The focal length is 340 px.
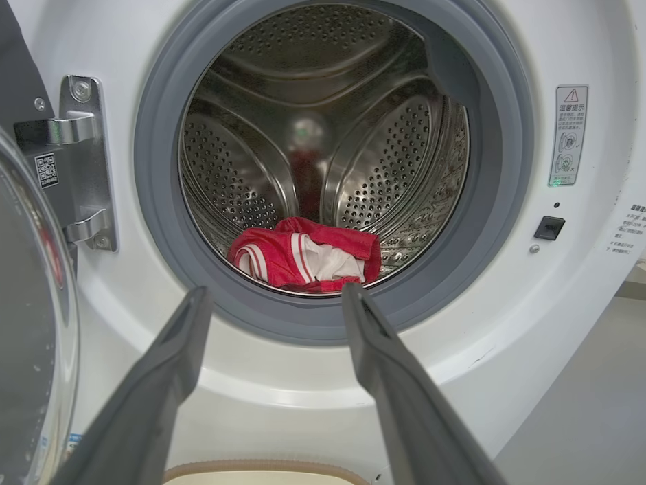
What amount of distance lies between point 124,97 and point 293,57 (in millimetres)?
345

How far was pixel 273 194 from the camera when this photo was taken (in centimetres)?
63.0

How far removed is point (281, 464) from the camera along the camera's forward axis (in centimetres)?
38.9

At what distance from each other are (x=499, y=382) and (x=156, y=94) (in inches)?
16.84

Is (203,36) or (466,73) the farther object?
(466,73)

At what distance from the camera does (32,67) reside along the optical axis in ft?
0.549

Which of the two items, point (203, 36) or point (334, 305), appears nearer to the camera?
point (203, 36)

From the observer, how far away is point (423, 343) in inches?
14.59

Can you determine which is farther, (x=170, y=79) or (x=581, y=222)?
(x=581, y=222)

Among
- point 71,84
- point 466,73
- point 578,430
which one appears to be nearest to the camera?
point 71,84

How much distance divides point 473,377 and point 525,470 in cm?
36.6

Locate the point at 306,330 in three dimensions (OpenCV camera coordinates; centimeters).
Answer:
(-1.7, 9.0, 34.7)

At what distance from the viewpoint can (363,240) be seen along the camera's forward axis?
45.1 cm

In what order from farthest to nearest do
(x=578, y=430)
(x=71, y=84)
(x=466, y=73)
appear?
(x=578, y=430) > (x=466, y=73) > (x=71, y=84)

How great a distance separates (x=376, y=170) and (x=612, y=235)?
377 mm

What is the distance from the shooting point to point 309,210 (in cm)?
64.4

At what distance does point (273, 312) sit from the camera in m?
0.348

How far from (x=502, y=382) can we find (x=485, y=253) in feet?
0.519

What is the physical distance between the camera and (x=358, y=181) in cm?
63.8

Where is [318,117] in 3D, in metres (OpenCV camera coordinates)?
(-0.007, -0.208, 0.565)

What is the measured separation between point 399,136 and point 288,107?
0.201m

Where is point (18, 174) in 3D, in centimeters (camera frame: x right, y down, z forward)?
(-9.4, -2.1, 9.4)

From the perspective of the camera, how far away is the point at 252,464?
1.246 ft
